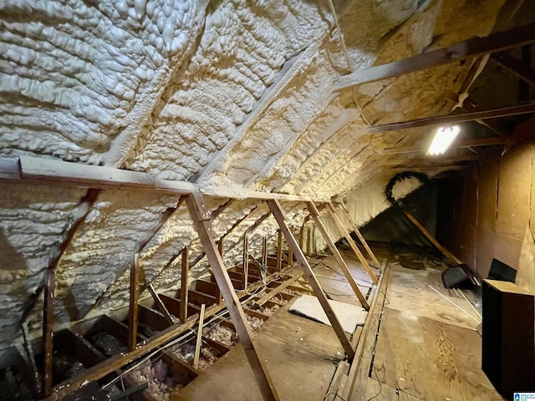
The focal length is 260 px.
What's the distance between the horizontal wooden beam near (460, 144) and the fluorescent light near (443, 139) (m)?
1.0 m
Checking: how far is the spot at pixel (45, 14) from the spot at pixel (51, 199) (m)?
1.2 m
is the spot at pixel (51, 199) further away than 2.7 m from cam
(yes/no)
No
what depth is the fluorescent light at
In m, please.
3.7 m
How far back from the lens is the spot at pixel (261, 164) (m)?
2.9 m
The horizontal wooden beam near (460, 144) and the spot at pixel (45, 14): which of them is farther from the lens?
The horizontal wooden beam near (460, 144)
